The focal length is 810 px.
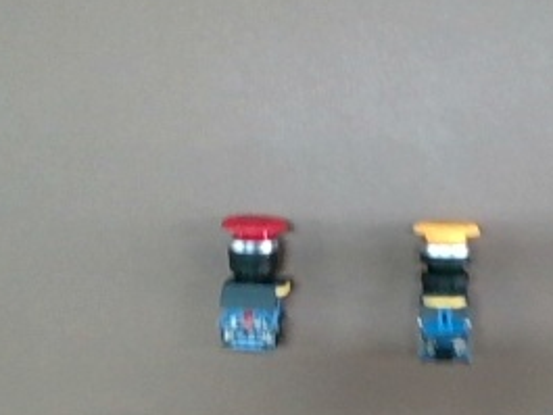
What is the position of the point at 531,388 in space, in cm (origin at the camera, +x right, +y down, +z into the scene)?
(15.5, 11.1, 47.7)

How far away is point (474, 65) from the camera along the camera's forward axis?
47.1cm

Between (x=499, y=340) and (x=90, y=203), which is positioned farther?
(x=90, y=203)

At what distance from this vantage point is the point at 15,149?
528 mm

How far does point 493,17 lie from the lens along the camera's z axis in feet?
1.532

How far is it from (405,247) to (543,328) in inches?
3.83

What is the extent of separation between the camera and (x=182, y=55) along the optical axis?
19.85 inches

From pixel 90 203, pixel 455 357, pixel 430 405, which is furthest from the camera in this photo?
pixel 90 203

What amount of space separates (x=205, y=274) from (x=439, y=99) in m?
0.179

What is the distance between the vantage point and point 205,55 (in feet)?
1.645

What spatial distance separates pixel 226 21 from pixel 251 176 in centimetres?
9.5

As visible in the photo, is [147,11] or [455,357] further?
[147,11]

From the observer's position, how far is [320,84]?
0.489 m

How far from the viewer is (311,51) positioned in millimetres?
489

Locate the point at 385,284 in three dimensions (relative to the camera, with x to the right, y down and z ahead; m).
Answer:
(0.067, 0.047, 0.490)

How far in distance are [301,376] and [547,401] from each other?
152 millimetres

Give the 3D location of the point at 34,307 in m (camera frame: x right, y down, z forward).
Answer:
(-0.151, 0.063, 0.533)

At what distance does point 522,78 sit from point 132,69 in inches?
9.34

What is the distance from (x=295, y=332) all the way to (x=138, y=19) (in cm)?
21.4

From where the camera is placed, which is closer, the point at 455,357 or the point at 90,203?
the point at 455,357

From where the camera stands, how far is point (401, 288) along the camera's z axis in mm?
488

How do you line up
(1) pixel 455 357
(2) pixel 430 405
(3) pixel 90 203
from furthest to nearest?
(3) pixel 90 203 > (2) pixel 430 405 > (1) pixel 455 357

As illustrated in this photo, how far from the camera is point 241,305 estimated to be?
47.9 centimetres
